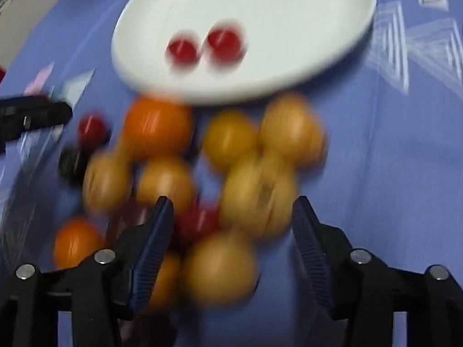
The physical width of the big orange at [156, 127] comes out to 4.8 centimetres.
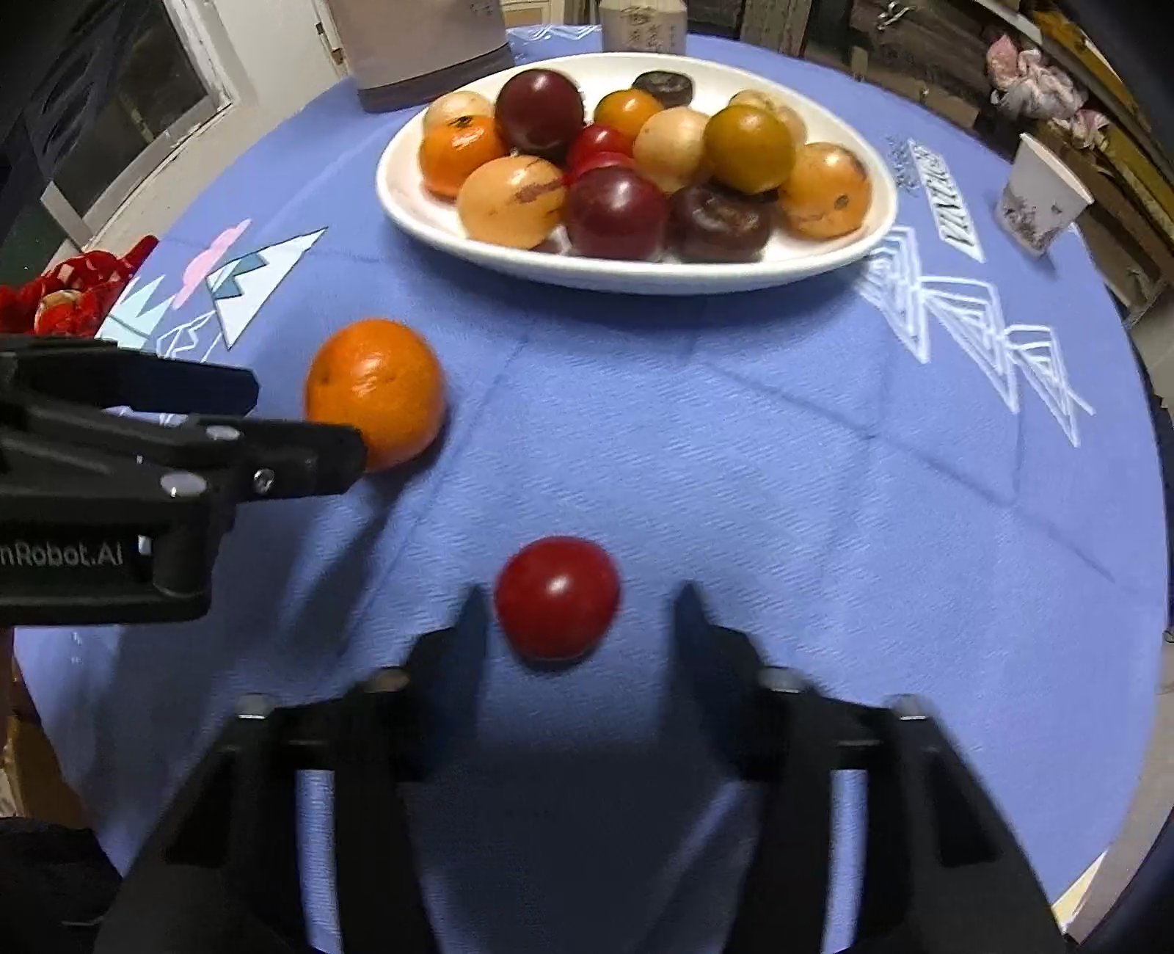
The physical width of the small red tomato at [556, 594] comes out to 3.2 centimetres.
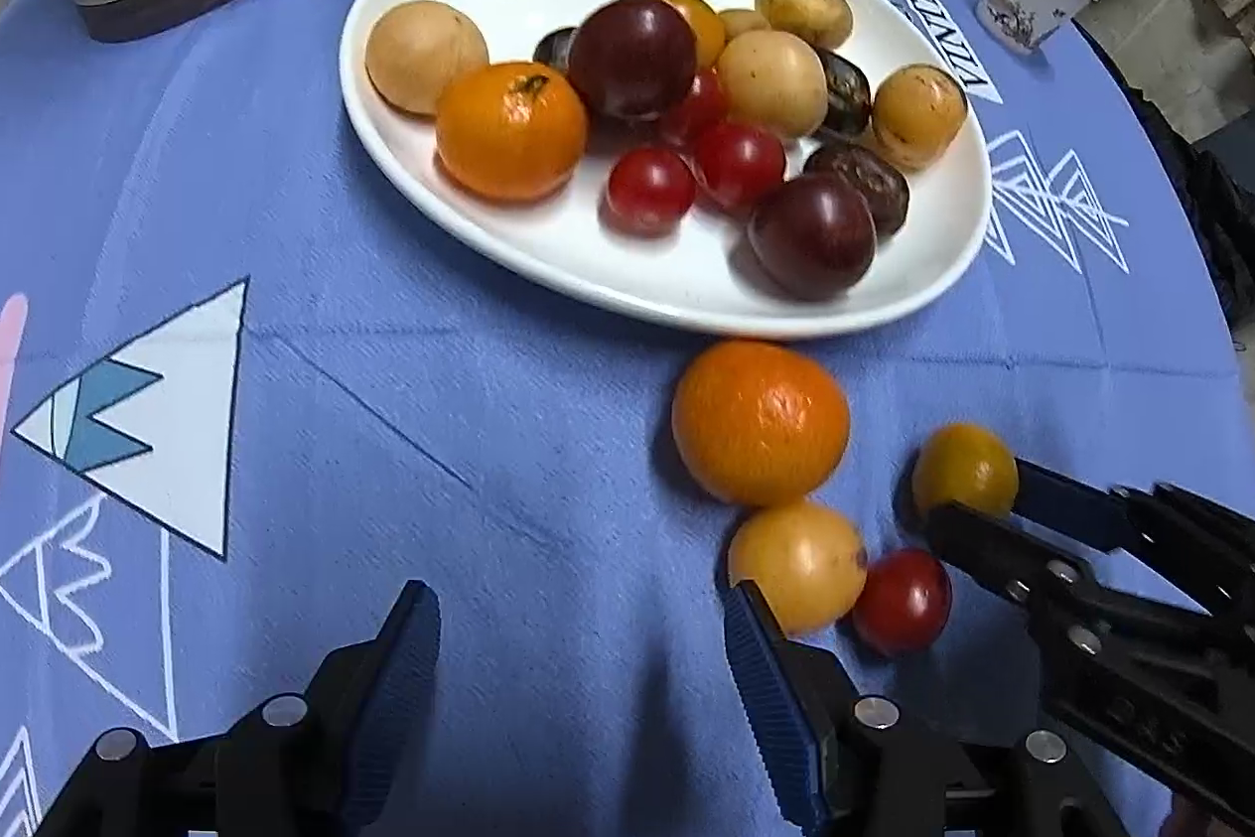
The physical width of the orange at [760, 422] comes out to 4.6 centimetres.
